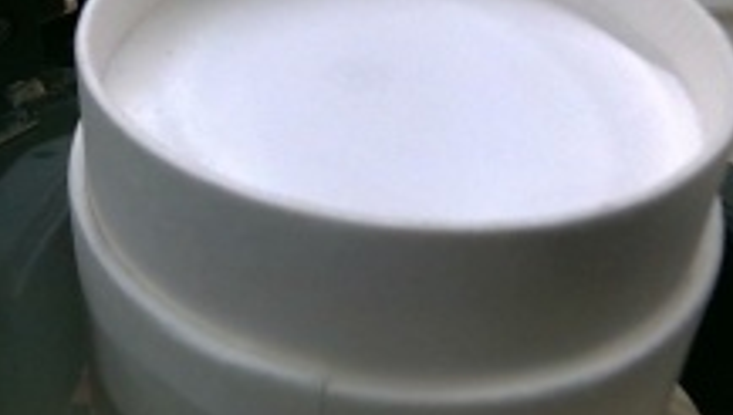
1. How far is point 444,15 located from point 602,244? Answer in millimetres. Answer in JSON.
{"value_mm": 38}
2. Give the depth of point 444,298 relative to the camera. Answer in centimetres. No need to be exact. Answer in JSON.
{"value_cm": 6}
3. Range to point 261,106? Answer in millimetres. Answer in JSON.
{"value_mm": 72}
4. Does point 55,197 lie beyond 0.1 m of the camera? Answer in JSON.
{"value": false}
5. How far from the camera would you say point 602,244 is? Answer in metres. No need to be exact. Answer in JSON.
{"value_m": 0.06}
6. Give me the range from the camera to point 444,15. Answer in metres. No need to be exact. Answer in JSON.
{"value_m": 0.08}
